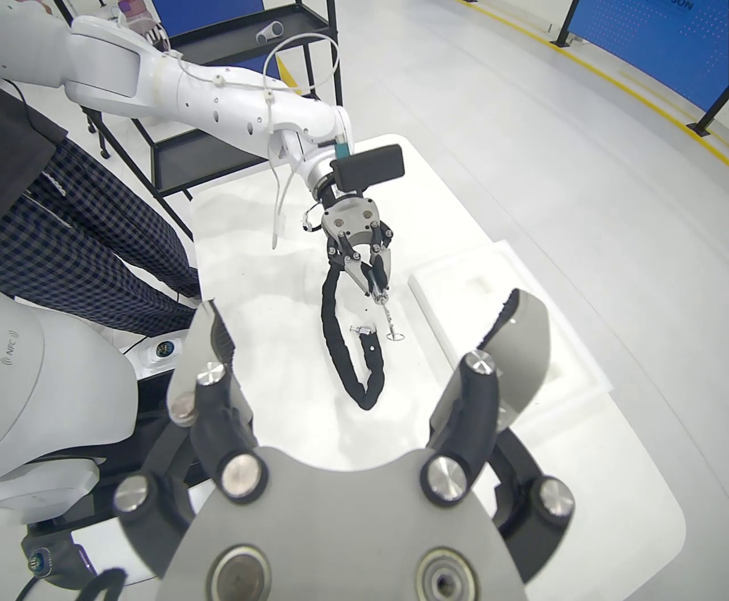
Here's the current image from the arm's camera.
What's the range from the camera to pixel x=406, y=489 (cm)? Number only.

5.5

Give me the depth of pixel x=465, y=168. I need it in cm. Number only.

156.3

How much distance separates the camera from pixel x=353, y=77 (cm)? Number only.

207.3

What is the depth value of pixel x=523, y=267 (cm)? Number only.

49.3

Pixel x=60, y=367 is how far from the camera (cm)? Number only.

28.9

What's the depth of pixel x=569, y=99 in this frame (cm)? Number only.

188.8

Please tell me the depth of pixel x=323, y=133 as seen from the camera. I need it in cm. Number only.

36.5

